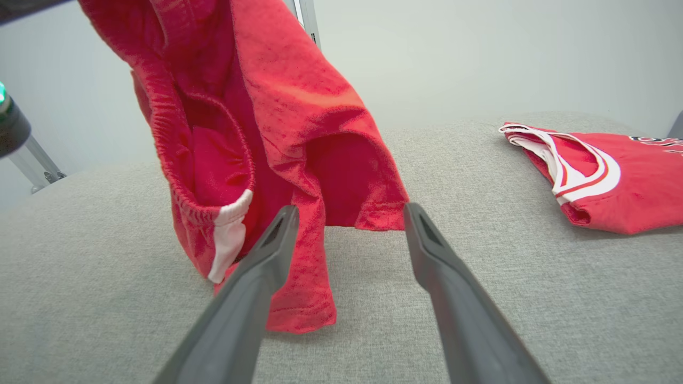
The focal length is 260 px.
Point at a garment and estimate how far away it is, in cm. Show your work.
Position in the image: (277, 122)
Opposite edges: (166, 178), (360, 97)
Apparent size = sqrt((360 - 166)^2 + (178 - 97)^2) = 210 px
Real size: about 11.4 cm
Depth = focal length * real size / apparent size = 260 * 11.4 / 210 = 14.1 cm
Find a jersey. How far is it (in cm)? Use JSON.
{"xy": [603, 176], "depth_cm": 21.4}
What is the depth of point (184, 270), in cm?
23.1
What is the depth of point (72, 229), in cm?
31.5
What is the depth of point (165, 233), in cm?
27.6
